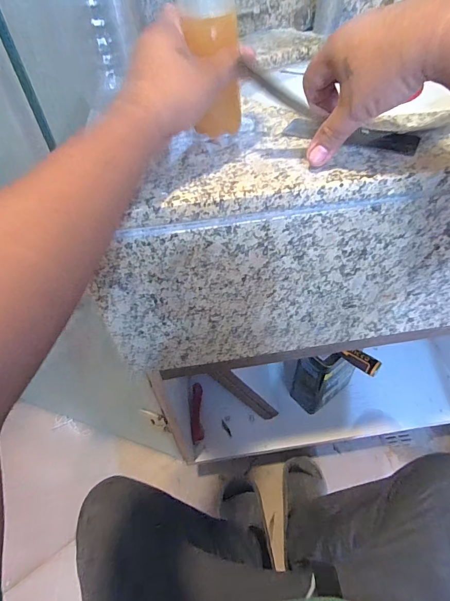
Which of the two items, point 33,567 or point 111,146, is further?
point 33,567

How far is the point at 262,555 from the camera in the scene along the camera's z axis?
0.786 m

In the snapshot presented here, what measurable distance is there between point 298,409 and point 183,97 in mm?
857

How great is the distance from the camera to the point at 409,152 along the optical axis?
33.4cm

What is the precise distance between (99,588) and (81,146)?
1.834 feet

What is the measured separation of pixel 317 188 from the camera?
0.308 m

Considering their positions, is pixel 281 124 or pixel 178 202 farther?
pixel 281 124

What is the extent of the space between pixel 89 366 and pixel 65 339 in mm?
119

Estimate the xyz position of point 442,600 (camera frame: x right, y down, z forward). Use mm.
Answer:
(270, 373, 432)

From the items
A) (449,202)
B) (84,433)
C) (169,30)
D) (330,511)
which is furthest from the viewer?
(84,433)

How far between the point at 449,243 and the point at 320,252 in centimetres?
14.8

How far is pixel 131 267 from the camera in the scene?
342 millimetres

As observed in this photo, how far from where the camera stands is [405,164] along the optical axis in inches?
12.60

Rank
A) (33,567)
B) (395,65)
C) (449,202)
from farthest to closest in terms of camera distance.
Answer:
1. (33,567)
2. (449,202)
3. (395,65)

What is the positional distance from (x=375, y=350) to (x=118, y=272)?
0.909 metres

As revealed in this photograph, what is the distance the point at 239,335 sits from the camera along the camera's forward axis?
453mm

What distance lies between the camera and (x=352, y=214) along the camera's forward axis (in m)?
0.334

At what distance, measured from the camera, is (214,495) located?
0.976 metres

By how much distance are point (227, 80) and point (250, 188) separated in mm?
87

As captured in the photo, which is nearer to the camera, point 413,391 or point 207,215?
point 207,215

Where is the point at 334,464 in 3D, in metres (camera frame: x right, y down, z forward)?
(0.321, 0.478, 1.015)

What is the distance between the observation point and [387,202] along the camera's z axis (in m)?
0.328

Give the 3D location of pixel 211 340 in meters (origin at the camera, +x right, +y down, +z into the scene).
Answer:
(-0.018, 0.052, 0.452)
